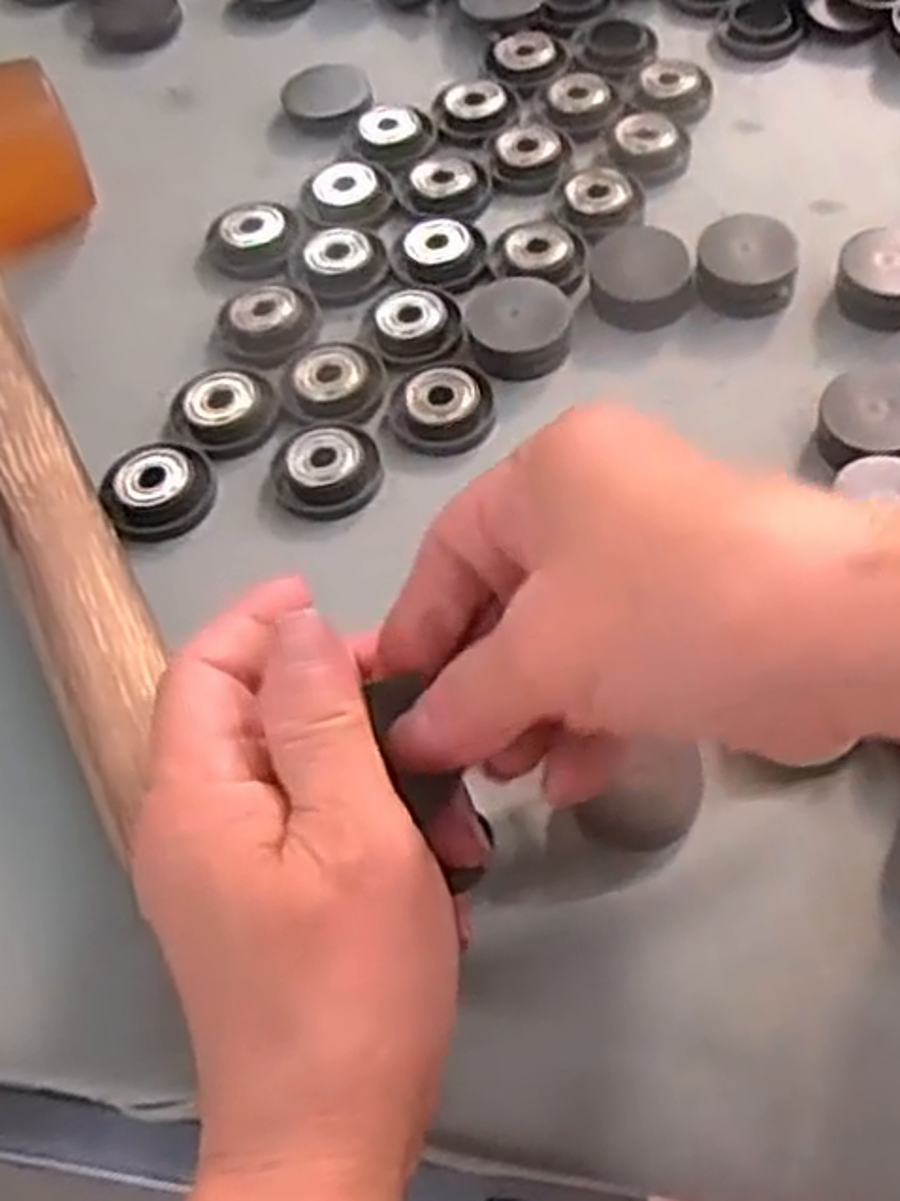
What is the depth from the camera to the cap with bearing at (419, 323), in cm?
39.0
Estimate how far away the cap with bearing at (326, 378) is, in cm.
38.0
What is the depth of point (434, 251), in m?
0.40
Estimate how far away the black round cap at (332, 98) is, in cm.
45.4
